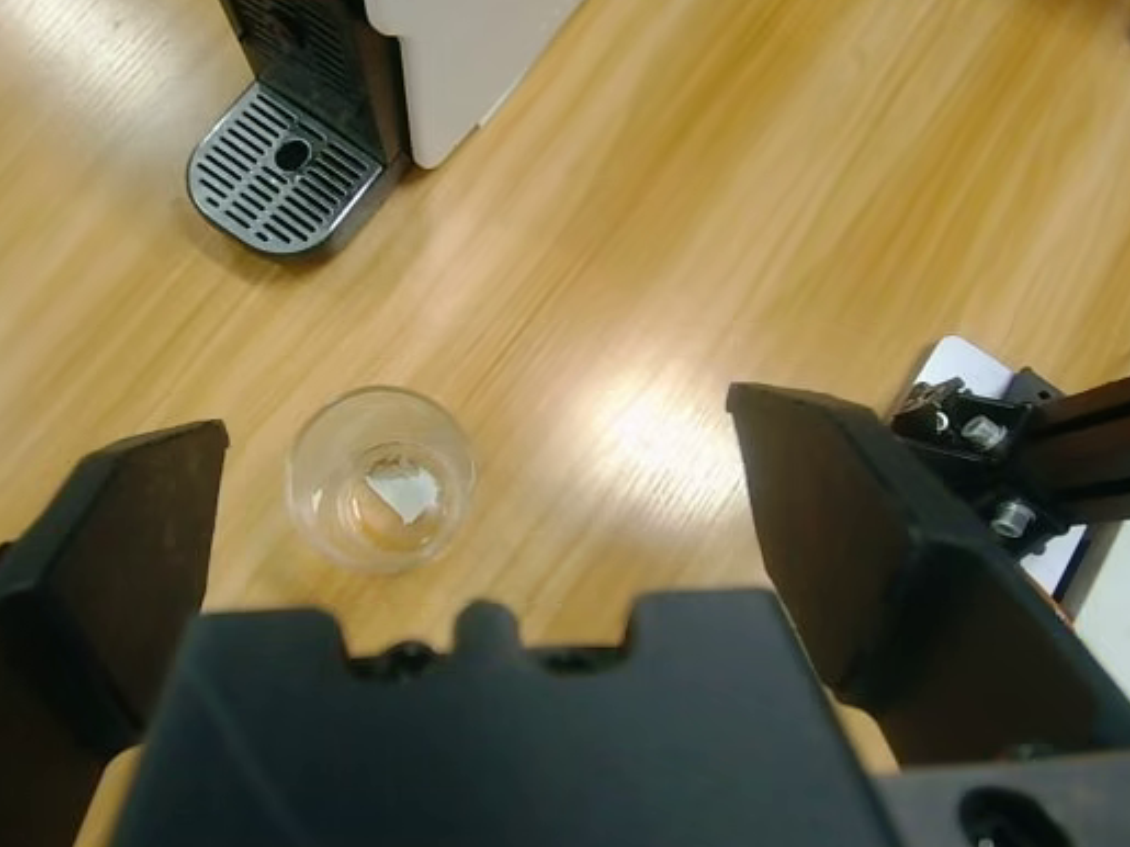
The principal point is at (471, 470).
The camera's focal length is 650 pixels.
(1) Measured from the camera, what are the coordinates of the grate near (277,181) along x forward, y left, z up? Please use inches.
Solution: 12.7, 3.8, 5.7
